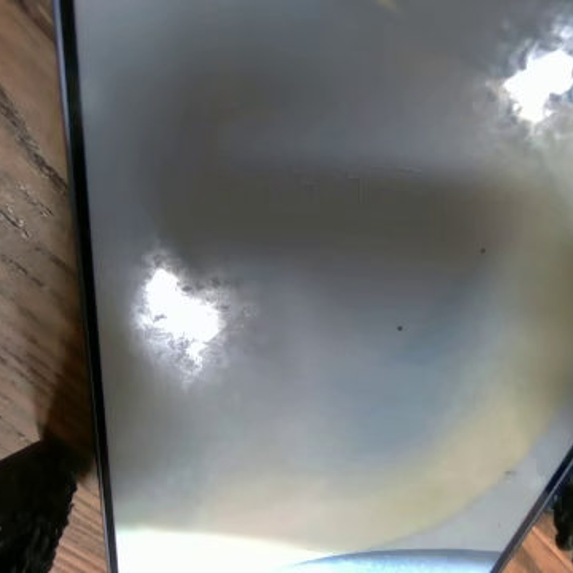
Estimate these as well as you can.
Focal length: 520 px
Calculate the gripper-frame translation, excluding approach, that aligns the gripper with the phone near 413,191. A rough figure will do. Answer in a sentence.
Answer:
For a straight-on approach to the phone near 413,191, shift the end effector 0 inches to the right and 2 inches up.
